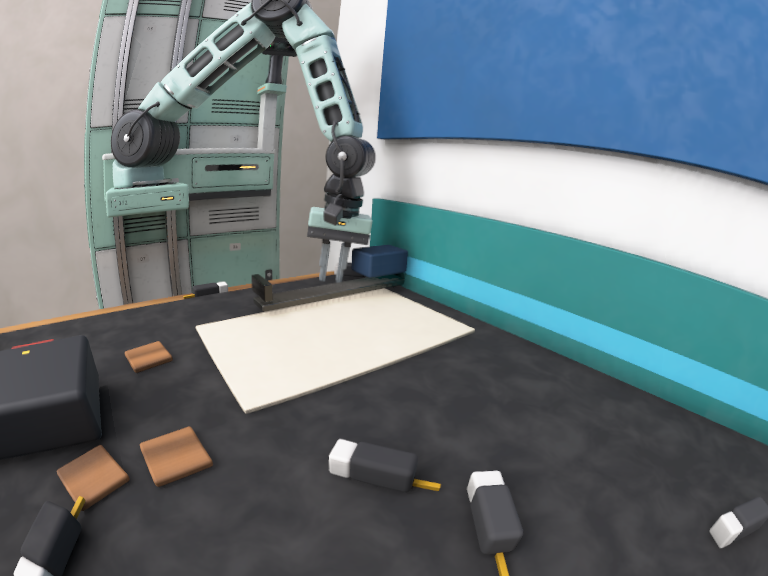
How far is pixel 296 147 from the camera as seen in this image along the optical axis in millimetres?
2311

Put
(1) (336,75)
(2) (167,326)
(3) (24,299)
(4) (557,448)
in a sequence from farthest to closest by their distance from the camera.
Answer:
(3) (24,299) > (1) (336,75) > (2) (167,326) > (4) (557,448)

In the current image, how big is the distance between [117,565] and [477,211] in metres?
0.638

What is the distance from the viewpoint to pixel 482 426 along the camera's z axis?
32.9 centimetres

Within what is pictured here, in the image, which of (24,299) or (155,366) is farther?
(24,299)

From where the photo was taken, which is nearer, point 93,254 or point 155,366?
point 155,366

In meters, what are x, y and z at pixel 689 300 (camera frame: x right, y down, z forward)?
(0.372, 0.015, 0.326)

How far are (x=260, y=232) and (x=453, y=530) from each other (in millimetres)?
935

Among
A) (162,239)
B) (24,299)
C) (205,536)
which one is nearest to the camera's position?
(205,536)

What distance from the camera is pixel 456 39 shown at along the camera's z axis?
516 millimetres

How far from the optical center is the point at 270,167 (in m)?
0.885

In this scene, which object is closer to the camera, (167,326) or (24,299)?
(167,326)

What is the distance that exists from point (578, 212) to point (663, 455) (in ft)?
1.100

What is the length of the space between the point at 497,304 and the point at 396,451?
14.24 inches

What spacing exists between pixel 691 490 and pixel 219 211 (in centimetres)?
107.5

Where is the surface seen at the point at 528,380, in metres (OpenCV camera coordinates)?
(0.180, 0.115, 0.413)

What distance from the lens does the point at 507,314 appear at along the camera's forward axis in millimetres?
548

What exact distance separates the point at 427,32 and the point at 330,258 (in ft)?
2.036

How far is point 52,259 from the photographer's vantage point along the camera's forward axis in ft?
4.771

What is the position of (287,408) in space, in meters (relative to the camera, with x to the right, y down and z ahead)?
(-0.096, 0.120, 0.336)

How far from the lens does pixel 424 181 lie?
66.5 centimetres

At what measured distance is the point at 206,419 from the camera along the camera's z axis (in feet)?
0.987

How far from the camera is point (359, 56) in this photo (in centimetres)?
74.7
